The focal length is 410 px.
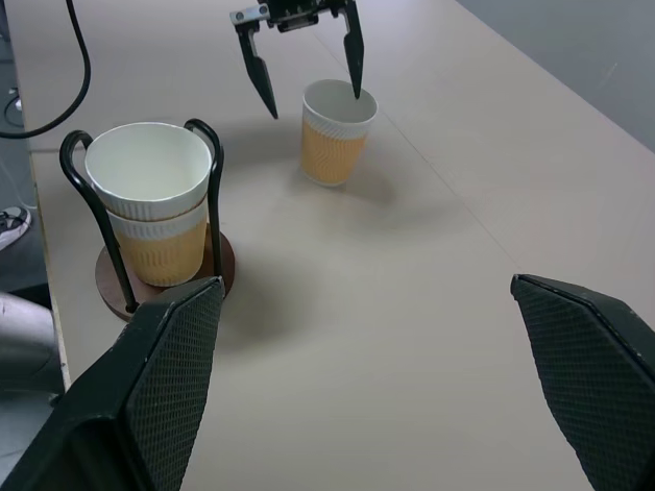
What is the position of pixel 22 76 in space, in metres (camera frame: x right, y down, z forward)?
(-0.331, -0.183, 0.439)

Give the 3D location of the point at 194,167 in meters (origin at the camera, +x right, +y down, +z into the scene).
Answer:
(-0.087, -0.051, 0.270)

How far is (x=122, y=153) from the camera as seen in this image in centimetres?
25.8

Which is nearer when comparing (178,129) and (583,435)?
(583,435)

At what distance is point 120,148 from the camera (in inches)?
10.07

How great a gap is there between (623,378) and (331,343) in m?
0.268

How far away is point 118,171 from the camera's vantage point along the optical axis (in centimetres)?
25.9

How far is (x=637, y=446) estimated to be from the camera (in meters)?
0.063

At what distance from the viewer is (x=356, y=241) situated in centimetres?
39.5

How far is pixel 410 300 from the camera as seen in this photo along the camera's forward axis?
366 millimetres

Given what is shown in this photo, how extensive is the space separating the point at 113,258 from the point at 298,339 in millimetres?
146

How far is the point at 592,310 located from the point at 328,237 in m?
0.319

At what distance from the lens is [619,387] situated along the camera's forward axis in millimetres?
66

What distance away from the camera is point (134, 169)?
267mm

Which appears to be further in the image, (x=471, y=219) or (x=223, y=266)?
(x=471, y=219)

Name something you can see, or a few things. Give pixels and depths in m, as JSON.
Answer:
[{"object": "nested cups", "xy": [153, 210], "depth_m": 0.231}]
